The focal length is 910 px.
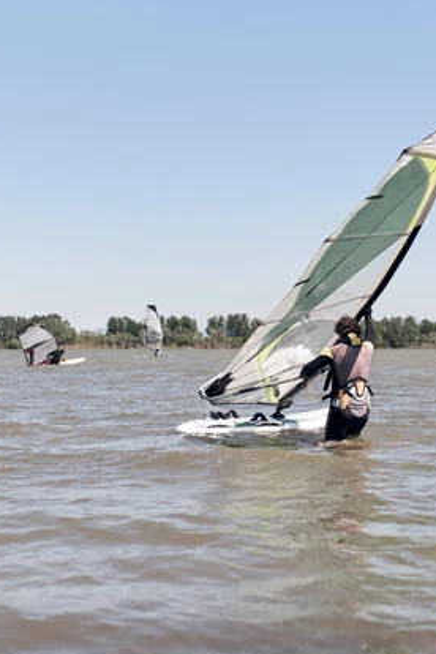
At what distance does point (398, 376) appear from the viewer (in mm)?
32656

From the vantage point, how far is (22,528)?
692 cm

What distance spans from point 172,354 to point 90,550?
68572 mm

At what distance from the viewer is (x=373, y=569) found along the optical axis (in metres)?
5.50

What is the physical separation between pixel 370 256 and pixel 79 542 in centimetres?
652

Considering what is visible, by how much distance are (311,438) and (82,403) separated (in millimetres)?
9040

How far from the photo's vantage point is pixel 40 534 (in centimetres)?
669

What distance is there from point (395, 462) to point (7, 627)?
21.0 feet

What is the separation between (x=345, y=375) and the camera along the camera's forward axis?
10.8 m

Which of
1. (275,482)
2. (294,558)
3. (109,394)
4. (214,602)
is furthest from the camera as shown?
(109,394)

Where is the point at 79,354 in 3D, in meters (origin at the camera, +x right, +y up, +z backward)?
(-11.18, -2.26, -74.09)

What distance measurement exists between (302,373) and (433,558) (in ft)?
17.7

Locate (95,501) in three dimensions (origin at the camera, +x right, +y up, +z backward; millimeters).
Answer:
(-1072, -1532, -7986)

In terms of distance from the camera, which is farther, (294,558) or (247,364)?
(247,364)

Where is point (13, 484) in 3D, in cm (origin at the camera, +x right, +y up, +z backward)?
(-203, -157, -910)

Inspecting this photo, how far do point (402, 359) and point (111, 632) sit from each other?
176 feet

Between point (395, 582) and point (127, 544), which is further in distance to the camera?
point (127, 544)

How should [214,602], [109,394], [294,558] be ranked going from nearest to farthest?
[214,602], [294,558], [109,394]

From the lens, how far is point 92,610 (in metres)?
4.80

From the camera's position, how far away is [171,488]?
877 cm

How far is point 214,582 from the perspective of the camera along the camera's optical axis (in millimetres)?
5332

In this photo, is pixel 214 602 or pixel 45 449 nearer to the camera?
pixel 214 602

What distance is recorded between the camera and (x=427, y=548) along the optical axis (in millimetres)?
5951
